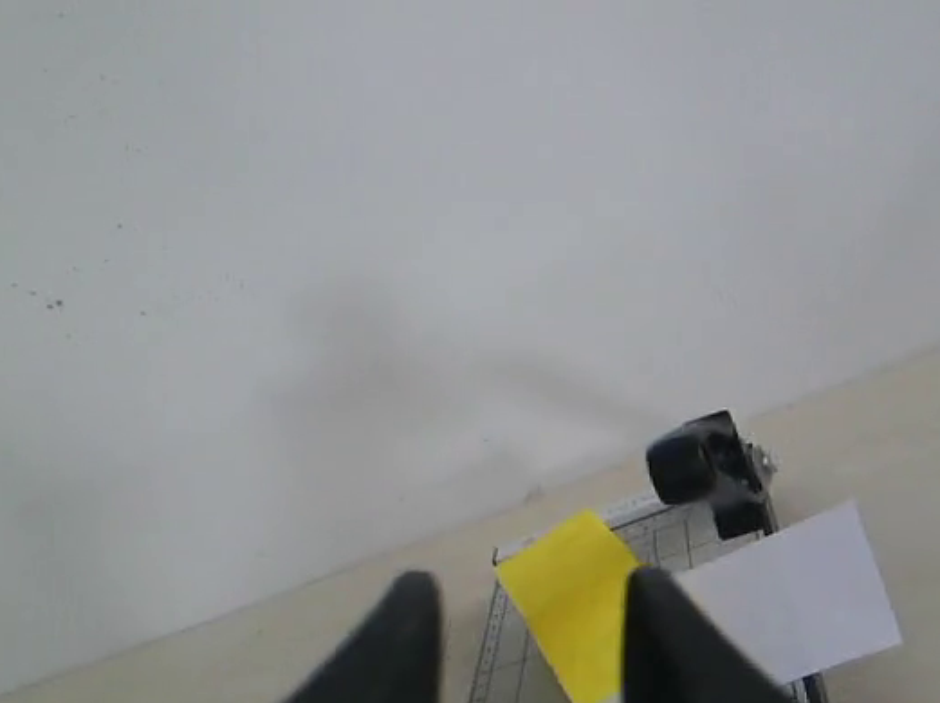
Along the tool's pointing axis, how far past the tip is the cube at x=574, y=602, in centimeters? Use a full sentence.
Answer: The fingertips would come level with the cube at x=574, y=602 after a forward move of 25.6 cm.
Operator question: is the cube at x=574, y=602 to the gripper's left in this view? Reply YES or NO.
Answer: NO
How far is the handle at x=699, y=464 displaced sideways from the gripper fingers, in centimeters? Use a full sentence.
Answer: The lateral move that lines the hand up with the handle at x=699, y=464 is 5.0 cm right.
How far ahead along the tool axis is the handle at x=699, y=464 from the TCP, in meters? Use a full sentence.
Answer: The remaining forward travel before the fingers are even with the handle at x=699, y=464 is 0.135 m.
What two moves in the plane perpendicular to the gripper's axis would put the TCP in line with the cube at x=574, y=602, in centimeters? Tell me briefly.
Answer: Move 2.2 cm right and 16.6 cm down.
